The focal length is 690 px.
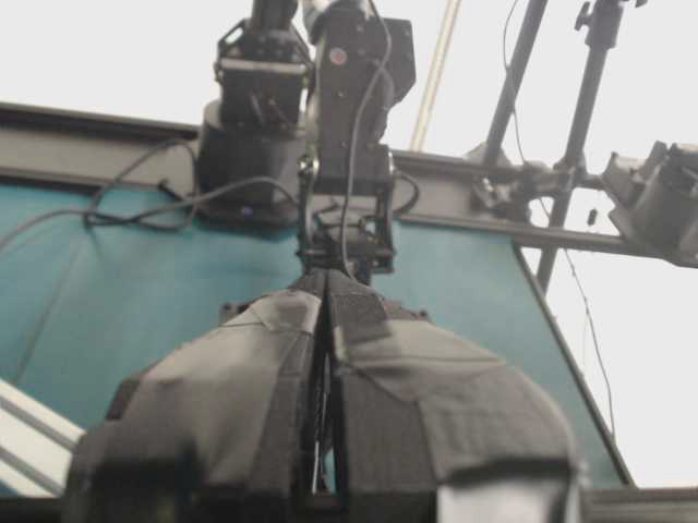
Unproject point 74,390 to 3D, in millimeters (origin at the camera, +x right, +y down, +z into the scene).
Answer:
(-191, 99, 506)

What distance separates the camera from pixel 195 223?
2.343ft

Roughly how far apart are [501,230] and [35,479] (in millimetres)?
555

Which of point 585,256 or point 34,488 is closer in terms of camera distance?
point 34,488

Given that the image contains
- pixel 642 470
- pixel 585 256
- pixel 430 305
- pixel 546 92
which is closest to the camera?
pixel 642 470

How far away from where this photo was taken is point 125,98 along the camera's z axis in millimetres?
1310

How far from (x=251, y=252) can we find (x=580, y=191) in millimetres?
475

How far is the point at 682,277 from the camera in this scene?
78.2 centimetres

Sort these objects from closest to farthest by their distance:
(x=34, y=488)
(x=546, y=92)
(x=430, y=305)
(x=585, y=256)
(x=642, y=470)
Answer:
(x=34, y=488), (x=642, y=470), (x=430, y=305), (x=585, y=256), (x=546, y=92)

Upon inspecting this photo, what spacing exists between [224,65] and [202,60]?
0.648 m

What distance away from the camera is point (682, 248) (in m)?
0.791

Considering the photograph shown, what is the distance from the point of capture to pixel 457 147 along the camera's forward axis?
1.386m

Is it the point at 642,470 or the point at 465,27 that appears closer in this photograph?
the point at 642,470

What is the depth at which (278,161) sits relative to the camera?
2.373 feet

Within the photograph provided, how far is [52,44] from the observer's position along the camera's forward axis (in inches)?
49.20

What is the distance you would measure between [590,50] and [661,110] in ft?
2.102

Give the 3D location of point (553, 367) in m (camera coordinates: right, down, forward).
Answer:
(0.192, 0.099, 0.612)

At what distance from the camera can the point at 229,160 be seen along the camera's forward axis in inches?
28.16

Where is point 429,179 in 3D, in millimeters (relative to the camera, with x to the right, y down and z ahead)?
(119, -97, 884)

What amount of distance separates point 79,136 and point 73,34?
0.511 meters

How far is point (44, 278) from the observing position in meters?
0.606

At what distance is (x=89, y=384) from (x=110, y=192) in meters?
0.282

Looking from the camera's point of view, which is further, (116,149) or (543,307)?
(116,149)
